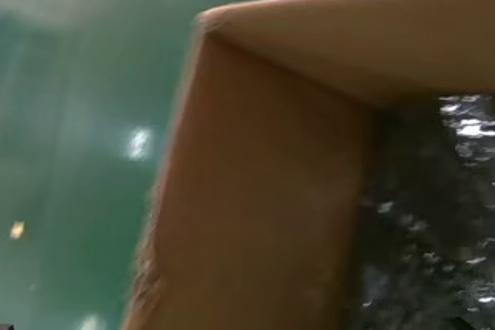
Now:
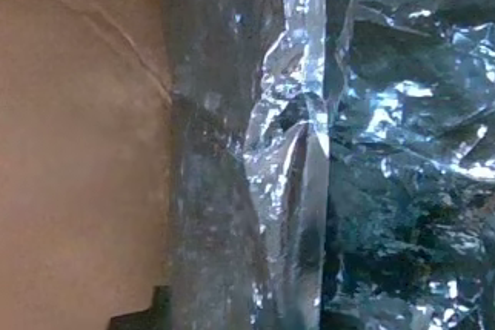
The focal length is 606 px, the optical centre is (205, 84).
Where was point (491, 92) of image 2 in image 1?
out of view
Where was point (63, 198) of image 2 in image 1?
[266, 270]
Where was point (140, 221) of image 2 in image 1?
[311, 312]
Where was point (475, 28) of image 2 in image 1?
out of view
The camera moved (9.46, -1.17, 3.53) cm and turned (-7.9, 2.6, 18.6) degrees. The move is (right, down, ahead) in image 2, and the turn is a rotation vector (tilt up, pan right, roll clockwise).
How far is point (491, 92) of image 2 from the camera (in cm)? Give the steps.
Same point in image 1: out of view, so can't triangulate
Depth ≈ 18.1 cm
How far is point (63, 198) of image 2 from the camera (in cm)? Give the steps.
Same point in image 1: (266, 270)
Lens distortion: small
Without the rotation = (266, 270) rotated by (7.9, -2.6, -18.6) degrees = (278, 159)
Disparity in x = 278 - 63 = 215 px
Pixels from centre = 278 - 205 = 73 px
Depth = (focal length · move right - pixels from centre · move ahead) / disparity = (606 · 9.46 - 73 · 3.53) / 215 = (5732.76 - 257.69) / 215 = 5475.07 / 215 = 25.5 cm
